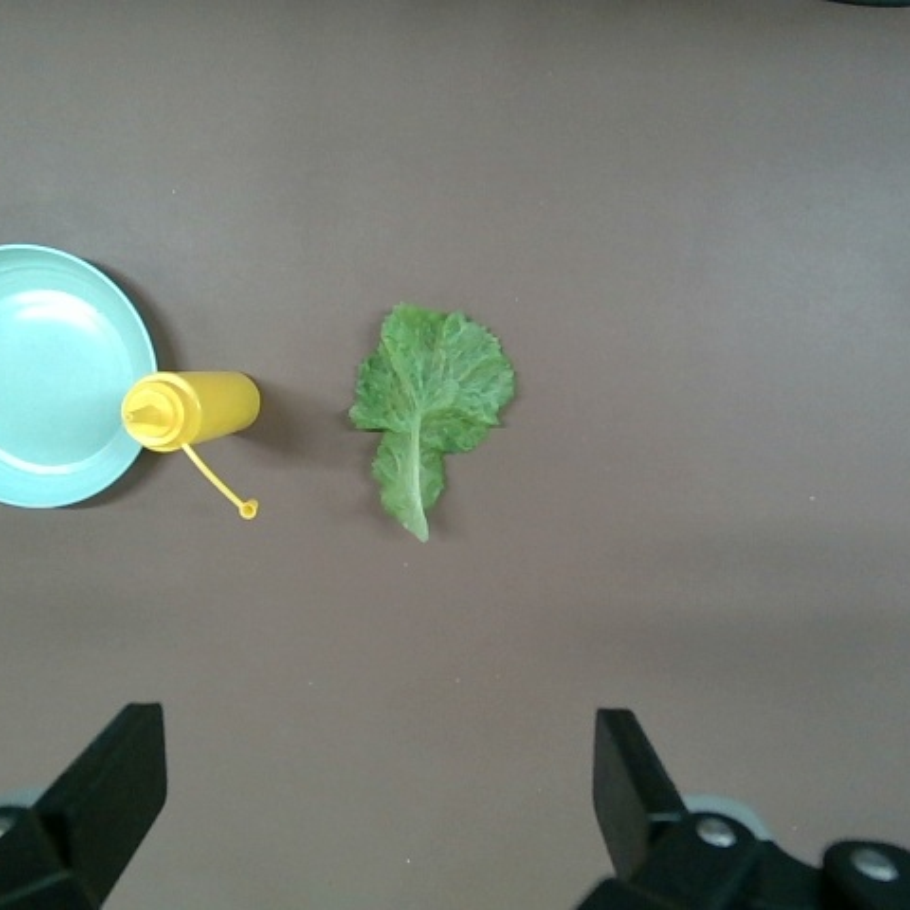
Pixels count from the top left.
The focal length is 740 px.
How much more must the gripper move forward for its fingers to be level with the green lettuce leaf @ (x=436, y=383)? approximately 0.395 m
I need to center on the green lettuce leaf @ (x=436, y=383). Shift left or right? right
Estimate the vertical offset, in the gripper's frame, from the end-effector axis to the green lettuce leaf @ (x=436, y=383). 0.070 m up
